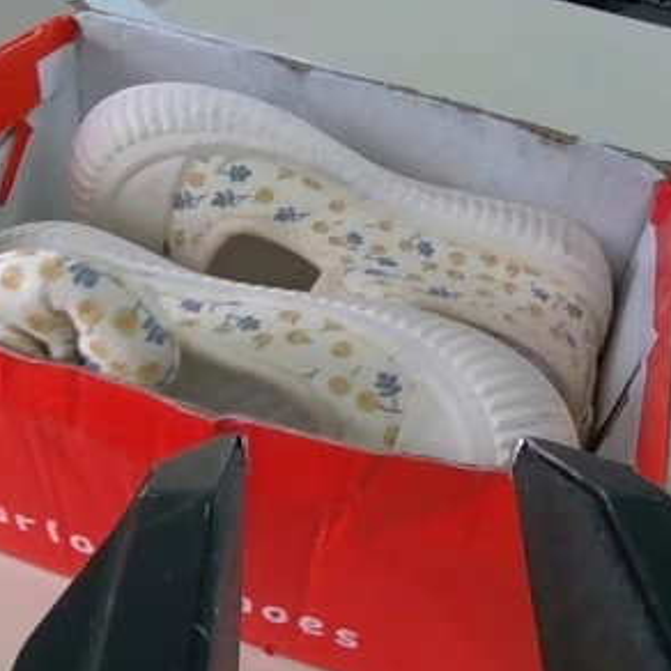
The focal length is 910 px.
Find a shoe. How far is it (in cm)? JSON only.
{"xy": [210, 178], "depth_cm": 25.4}
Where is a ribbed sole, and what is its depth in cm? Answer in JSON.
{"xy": [150, 122], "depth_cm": 25.9}
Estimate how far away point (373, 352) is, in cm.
19.4
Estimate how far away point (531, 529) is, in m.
0.100
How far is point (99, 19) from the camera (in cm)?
28.6
